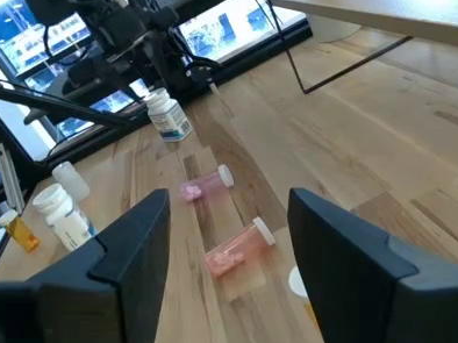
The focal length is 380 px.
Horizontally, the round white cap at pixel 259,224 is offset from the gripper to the right.
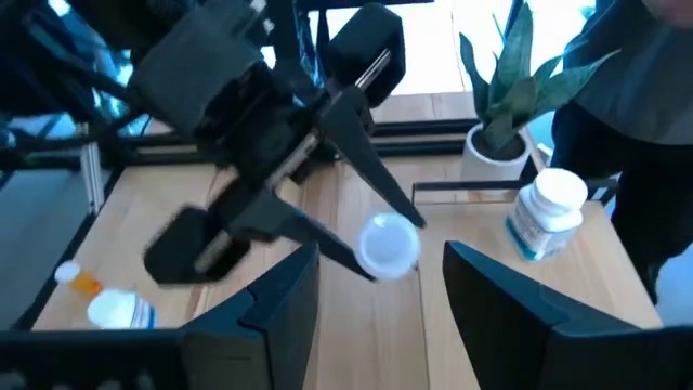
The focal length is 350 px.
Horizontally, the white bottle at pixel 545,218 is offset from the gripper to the right.
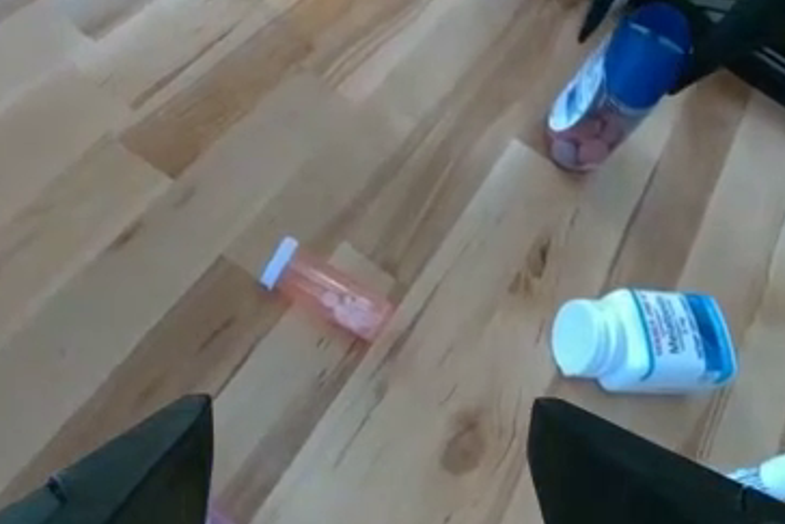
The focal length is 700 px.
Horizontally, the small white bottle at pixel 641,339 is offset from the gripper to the right.
